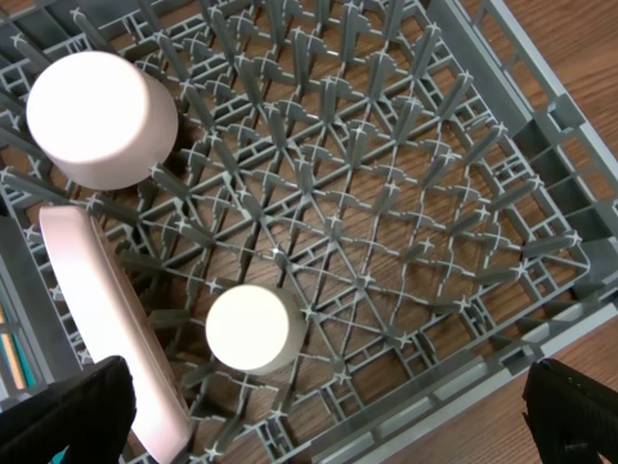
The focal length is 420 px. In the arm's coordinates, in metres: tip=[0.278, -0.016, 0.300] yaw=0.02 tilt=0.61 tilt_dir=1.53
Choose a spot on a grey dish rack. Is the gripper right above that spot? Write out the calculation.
Grey dish rack: pixel (412, 191)
Where the gripper would land: (316, 325)
Error right in the picture ≈ 0.093 m
Error up in the picture ≈ 0.130 m
Picture right, in the arm's axes = (cos(yaw), sin(yaw)) = (cos(0.02), sin(0.02)) = (1.000, 0.020)
Picture up, in the arm's axes = (-sin(yaw), cos(yaw)) = (-0.020, 1.000)
Move = error right * picture right + error up * picture up = 0.093 * (1.000, 0.020) + 0.130 * (-0.020, 1.000) = (0.090, 0.132) m
New position = tip + move = (0.278, -0.016) + (0.090, 0.132) = (0.368, 0.116) m
Distance to move = sqrt(0.090^2 + 0.132^2) = 0.160 m
Lined up (within 0.02 m)? 0.160 >= 0.02, so no
